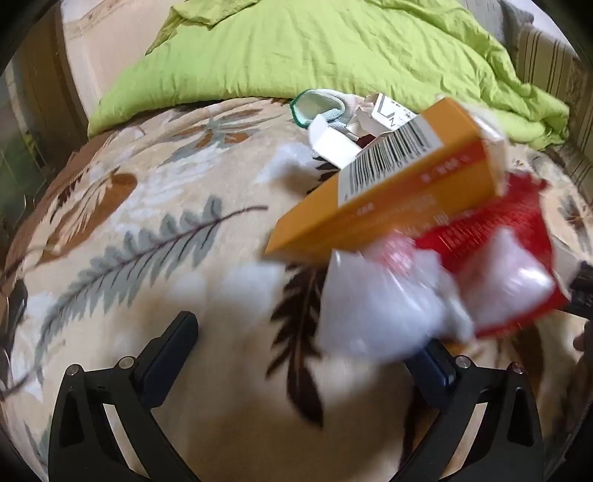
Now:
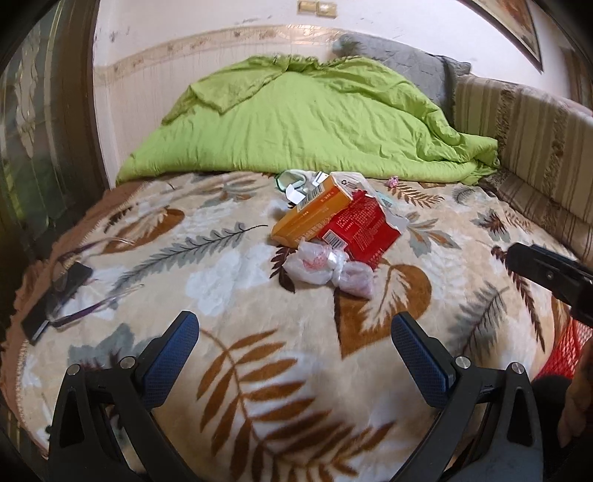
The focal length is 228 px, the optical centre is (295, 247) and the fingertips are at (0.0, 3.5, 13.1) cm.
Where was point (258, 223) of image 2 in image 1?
[248, 202]
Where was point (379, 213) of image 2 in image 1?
[538, 228]
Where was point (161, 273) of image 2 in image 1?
[82, 321]
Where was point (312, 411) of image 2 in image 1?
out of view
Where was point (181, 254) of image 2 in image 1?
[110, 277]
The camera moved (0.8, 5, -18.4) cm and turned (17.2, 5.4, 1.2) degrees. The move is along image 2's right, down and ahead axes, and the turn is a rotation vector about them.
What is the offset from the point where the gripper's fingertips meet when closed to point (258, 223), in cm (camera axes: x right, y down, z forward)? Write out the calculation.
Same point in image 1: (248, 202)
Lens distortion: small
Corrected for the turn = (248, 202) rotated by (-17.2, -5.4, -1.2) degrees = (225, 272)
Shift in y = 272 - 223 = 49 px
Pixels from centre = 272 - 247 = 25 px
Depth = (focal length * move down - pixels from centre * move ahead) / shift = (228 * 5 - 25 * (-18.4)) / 49 = (1140 - (-460)) / 49 = 1600 / 49 = 32.7 cm
Right of the camera = (x - centre x) * depth / focal length = (258 - 295) * 32.7 / 228 = -5.3 cm
Down from the camera = (y - centre y) * depth / focal length = (223 - 247) * 32.7 / 228 = -3.4 cm
From the fingertips = (right, down, depth) - fingertips = (-5.3, -3.4, 32.7) - (0.0, 3.5, 13.1) = (-5.3, -6.9, 19.6) cm
Between the fingers? no
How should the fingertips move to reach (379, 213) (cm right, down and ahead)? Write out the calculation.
Same point in image 1: (538, 228)
Lens distortion: too large to triangulate
Depth by eye ~ 24.8 cm
Right of the camera ~ 9.7 cm
Down from the camera ~ -3.9 cm
From the fingertips = (right, down, depth) - fingertips = (9.7, -3.9, 24.8) - (0.0, 3.5, 13.1) = (9.7, -7.4, 11.7) cm
Between the fingers? no
